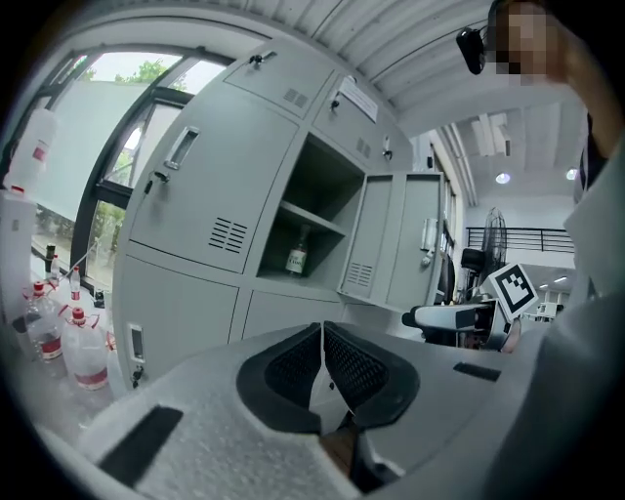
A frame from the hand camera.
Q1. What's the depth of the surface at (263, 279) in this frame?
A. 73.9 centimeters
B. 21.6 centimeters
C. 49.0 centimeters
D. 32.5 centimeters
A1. D. 32.5 centimeters

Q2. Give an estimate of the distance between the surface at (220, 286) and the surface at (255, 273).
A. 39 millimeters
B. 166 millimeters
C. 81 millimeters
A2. C. 81 millimeters

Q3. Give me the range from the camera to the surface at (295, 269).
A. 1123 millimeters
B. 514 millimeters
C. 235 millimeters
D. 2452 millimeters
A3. B. 514 millimeters

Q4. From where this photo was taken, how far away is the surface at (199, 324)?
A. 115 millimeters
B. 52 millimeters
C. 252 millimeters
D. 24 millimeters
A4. C. 252 millimeters

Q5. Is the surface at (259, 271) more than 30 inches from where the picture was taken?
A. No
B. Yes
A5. A. No

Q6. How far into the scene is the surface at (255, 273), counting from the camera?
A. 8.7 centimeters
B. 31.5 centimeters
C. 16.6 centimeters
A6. B. 31.5 centimeters

